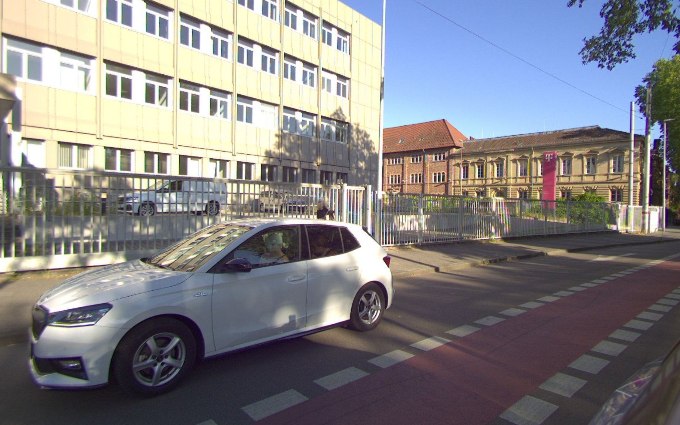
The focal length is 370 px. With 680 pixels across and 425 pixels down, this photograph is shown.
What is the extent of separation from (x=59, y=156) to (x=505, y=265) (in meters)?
28.1

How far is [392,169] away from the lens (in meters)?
70.0

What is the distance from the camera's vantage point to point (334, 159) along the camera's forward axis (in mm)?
37694

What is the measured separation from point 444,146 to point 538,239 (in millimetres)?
47353

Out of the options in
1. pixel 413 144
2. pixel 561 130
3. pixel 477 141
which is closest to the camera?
pixel 561 130

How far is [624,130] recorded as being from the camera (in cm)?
4719

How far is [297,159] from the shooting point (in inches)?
1346

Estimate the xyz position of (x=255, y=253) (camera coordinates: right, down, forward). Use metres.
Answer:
(-1.08, 0.50, 4.67)

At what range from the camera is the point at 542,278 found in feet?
27.4

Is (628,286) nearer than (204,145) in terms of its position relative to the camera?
Yes

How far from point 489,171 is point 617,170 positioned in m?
15.8

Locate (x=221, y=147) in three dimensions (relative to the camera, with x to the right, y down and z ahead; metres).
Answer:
(-9.27, -4.91, 28.45)

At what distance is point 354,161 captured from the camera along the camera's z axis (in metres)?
39.9

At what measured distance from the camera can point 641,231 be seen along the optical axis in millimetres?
25272

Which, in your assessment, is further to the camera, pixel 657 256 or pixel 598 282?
pixel 657 256

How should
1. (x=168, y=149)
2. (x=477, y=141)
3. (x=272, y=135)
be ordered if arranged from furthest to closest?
(x=477, y=141)
(x=272, y=135)
(x=168, y=149)

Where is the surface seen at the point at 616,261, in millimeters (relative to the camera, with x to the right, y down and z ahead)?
(8394, 1442, 11347)

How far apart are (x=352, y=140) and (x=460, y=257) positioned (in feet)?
98.2

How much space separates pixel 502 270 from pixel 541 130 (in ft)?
183

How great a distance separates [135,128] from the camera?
2400 centimetres

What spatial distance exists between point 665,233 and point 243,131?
30654 millimetres

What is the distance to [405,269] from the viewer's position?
8937 millimetres

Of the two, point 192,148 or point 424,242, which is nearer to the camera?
point 424,242
